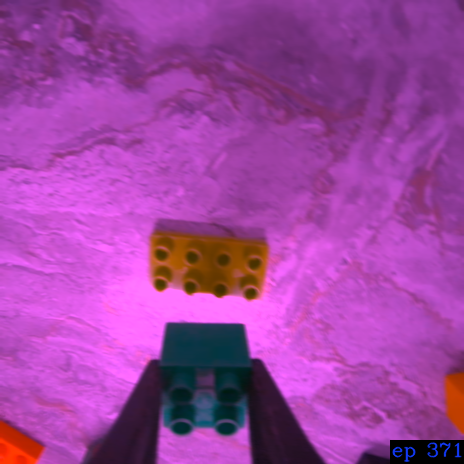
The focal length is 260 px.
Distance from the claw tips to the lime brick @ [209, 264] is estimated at 2.1 in.
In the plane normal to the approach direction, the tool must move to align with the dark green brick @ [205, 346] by 0.1 in left and 0.5 in up.
